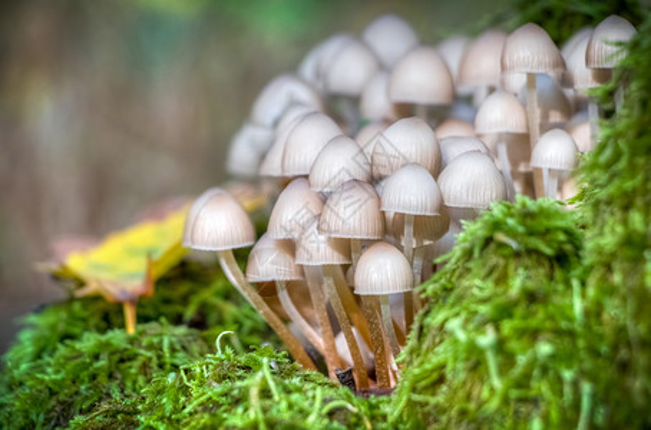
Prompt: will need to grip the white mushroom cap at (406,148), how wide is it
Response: 0.7 inches

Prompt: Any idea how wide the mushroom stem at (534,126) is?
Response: 0.1 inches

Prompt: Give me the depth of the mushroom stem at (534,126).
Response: 9.9 inches

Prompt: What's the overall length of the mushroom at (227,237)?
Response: 2.2 inches

